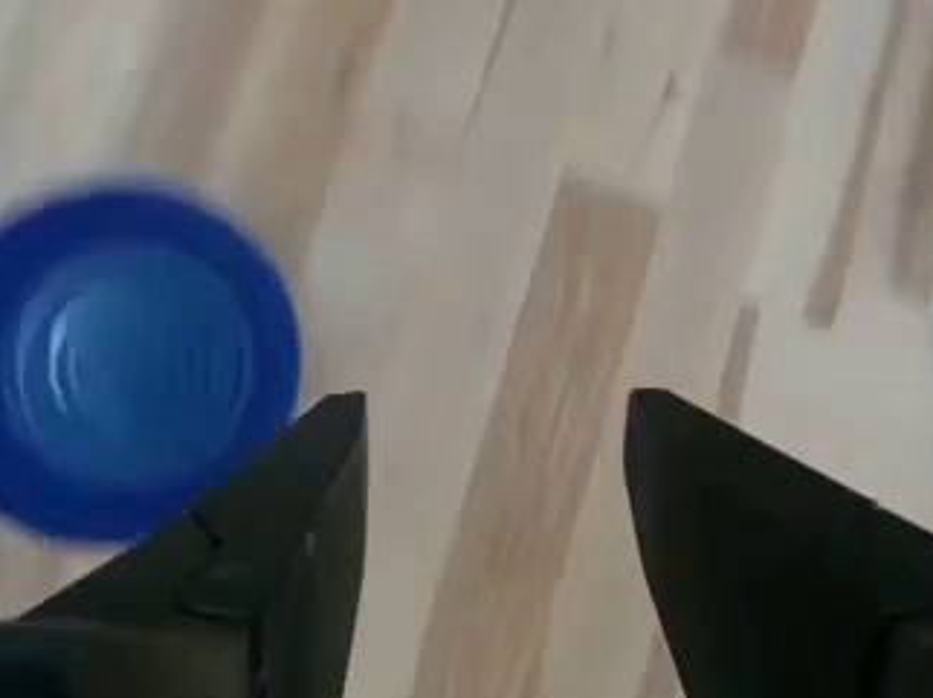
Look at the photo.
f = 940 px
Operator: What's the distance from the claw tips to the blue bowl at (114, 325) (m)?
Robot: 0.271 meters
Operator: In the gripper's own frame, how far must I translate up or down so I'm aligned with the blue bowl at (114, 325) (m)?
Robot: down: 0.081 meters
